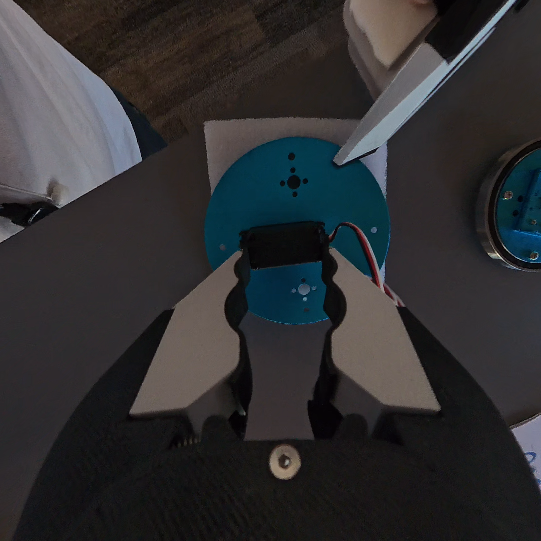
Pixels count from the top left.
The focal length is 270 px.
In this image, the depth of the spot at pixel <98, 245> is roughly 0.19 m.
In this image, the depth of the spot at pixel <182, 278> is roughly 0.19 m.
In this image, the depth of the spot at pixel <326, 168> is roughly 0.17 m.
In this image, the depth of the spot at pixel <443, 347> is roughly 0.07 m.
In this image, the depth of the spot at pixel <383, 350> is roughly 0.07 m.
In this image, the depth of the spot at pixel <450, 65> is roughly 0.11 m.
